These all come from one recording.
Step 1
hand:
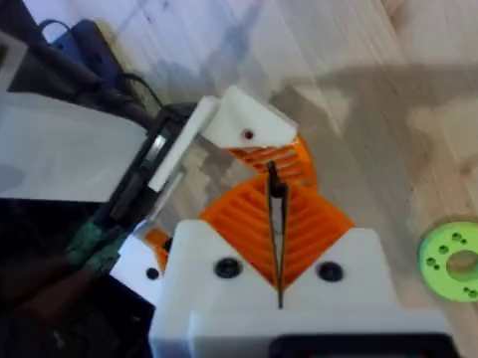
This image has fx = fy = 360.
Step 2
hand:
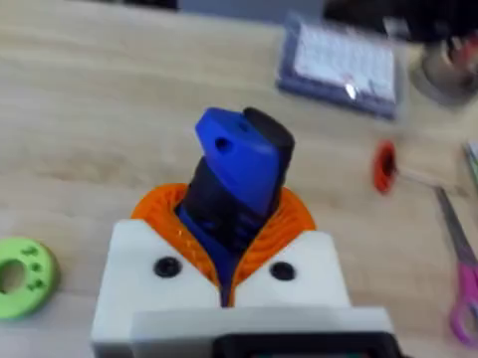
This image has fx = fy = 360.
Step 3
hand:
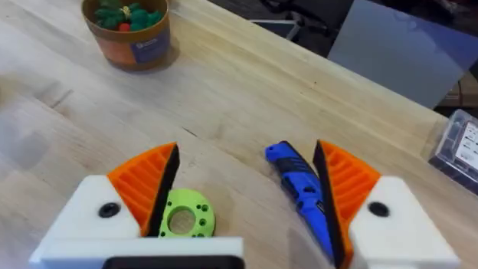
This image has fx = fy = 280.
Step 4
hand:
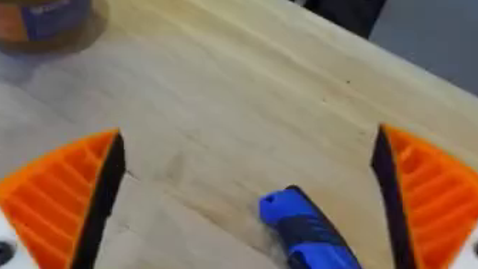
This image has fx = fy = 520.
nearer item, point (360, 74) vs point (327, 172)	Point (327, 172)
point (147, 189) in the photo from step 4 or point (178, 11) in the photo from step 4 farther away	Point (178, 11) in the photo from step 4
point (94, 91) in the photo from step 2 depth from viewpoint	0.546 meters
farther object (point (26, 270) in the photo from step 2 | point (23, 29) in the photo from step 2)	Point (23, 29) in the photo from step 2
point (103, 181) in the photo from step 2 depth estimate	0.486 meters
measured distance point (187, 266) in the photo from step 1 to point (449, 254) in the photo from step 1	0.336 meters
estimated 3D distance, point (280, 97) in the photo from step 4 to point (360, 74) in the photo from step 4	0.108 meters
